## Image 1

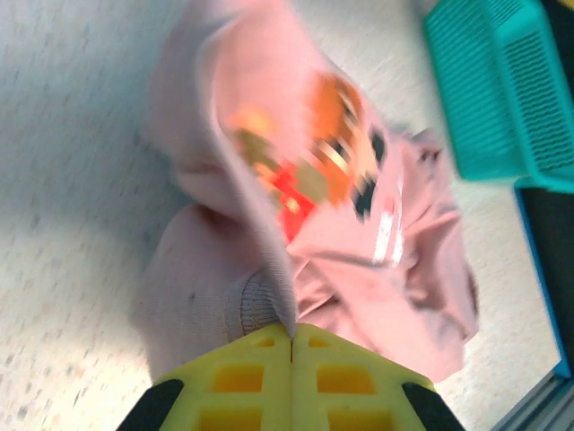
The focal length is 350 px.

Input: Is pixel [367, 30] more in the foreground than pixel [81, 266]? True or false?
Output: false
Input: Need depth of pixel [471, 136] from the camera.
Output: 49.2 centimetres
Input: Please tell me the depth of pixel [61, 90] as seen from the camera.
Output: 23.0 centimetres
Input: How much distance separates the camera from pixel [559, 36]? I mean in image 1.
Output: 60.6 centimetres
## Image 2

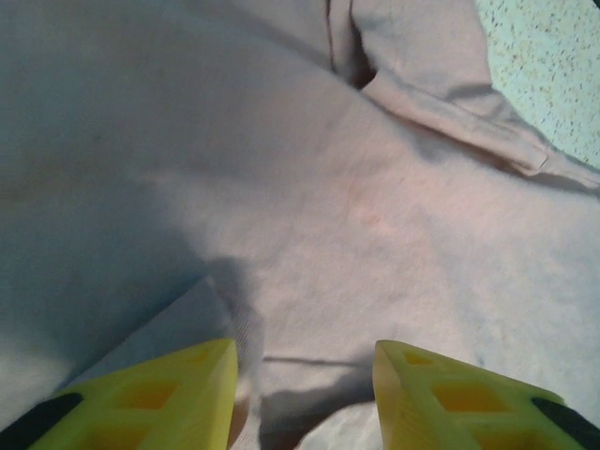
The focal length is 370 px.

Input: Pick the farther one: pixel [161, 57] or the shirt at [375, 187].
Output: the shirt at [375, 187]
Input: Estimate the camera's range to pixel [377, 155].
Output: 15.3 centimetres
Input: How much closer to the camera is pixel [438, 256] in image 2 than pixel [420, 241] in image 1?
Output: 20.2 centimetres
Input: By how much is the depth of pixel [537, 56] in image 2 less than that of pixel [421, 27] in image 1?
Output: 35.0 centimetres
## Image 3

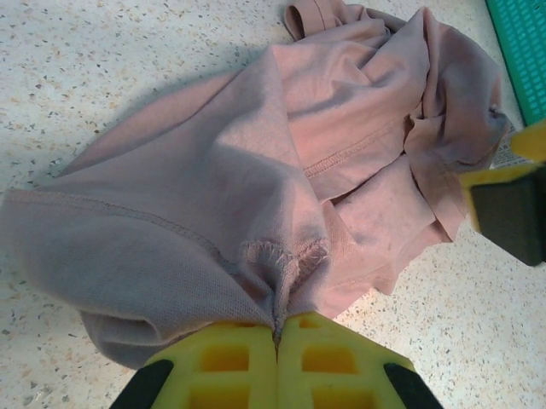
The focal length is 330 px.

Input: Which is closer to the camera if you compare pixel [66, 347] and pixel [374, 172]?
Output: pixel [66, 347]
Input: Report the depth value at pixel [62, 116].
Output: 18.7 centimetres
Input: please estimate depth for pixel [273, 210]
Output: 10.2 centimetres
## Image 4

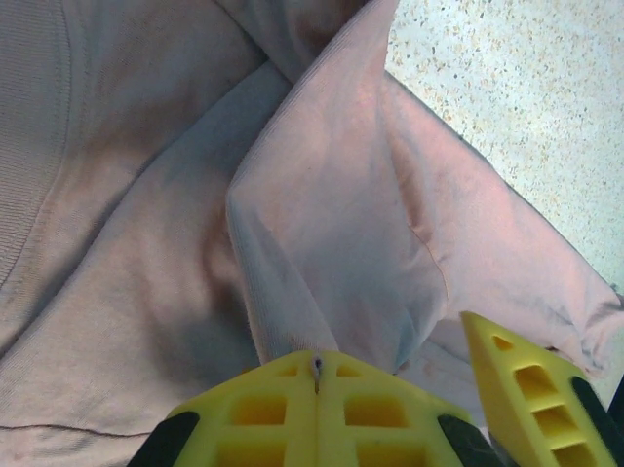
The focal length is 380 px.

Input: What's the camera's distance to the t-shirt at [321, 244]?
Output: 18.7 centimetres
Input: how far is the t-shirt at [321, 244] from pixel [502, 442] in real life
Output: 10.7 centimetres
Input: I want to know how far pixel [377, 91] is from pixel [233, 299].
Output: 12.2 centimetres
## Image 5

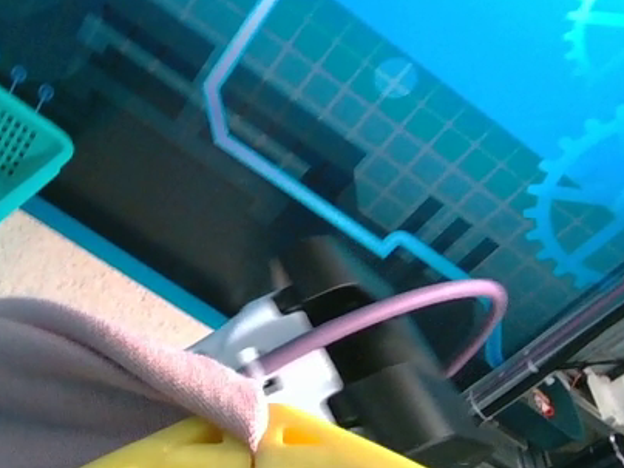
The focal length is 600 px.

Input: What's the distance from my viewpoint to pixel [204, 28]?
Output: 61.4 centimetres
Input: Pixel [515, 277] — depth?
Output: 74.9 centimetres
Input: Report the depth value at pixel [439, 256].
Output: 74.1 centimetres
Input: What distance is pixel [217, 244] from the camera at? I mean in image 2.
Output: 12.1 centimetres
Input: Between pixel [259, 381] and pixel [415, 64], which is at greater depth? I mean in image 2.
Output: pixel [415, 64]
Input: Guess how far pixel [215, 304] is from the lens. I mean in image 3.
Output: 8.0 centimetres
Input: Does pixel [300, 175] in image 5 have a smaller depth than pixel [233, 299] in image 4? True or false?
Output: false
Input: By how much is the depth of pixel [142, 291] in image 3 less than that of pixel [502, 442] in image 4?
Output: 3.9 centimetres
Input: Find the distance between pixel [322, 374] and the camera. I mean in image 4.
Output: 7.7 centimetres
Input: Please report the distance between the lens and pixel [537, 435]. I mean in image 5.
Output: 104.4 centimetres
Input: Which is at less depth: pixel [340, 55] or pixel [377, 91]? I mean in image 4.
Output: pixel [340, 55]
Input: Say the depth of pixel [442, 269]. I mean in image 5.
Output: 74.9 centimetres
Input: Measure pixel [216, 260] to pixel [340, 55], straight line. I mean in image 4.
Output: 10.3 centimetres
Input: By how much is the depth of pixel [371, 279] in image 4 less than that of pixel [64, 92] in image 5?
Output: 45.4 centimetres
